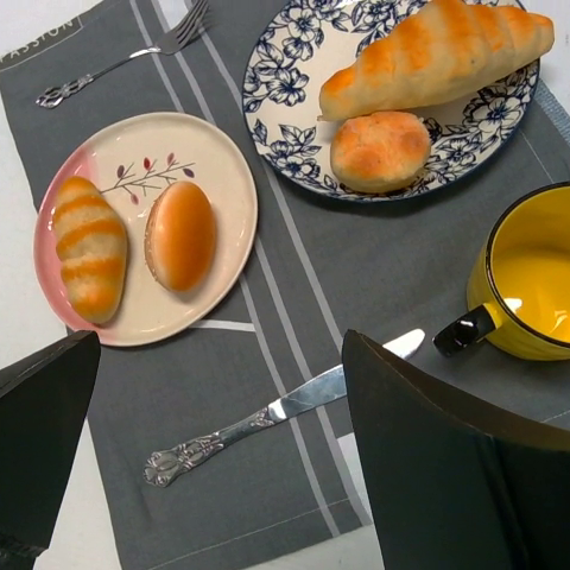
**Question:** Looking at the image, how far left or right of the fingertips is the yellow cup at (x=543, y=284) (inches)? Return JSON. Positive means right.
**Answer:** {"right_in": 8.1}

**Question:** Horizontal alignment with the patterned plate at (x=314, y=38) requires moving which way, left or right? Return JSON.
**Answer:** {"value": "right"}

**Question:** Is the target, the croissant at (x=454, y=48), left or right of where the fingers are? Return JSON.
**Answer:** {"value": "right"}

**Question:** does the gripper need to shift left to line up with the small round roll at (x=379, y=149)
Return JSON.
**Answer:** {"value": false}

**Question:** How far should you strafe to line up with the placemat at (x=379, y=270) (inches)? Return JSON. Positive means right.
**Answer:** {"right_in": 4.2}

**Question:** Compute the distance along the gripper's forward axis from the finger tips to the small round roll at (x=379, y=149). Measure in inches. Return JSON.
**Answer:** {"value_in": 7.5}

